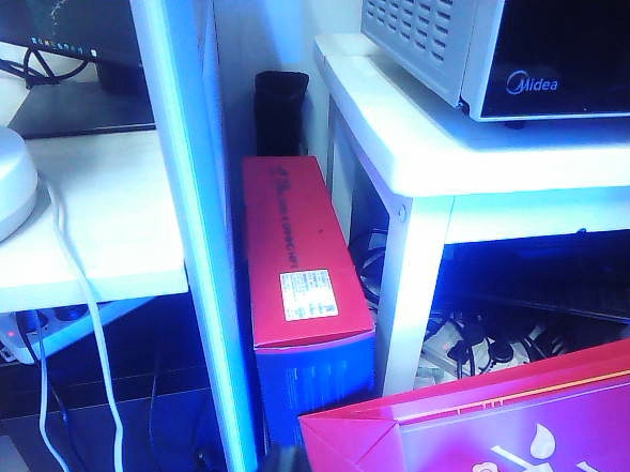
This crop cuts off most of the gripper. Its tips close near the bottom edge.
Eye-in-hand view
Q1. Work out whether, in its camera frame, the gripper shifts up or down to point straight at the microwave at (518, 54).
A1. up

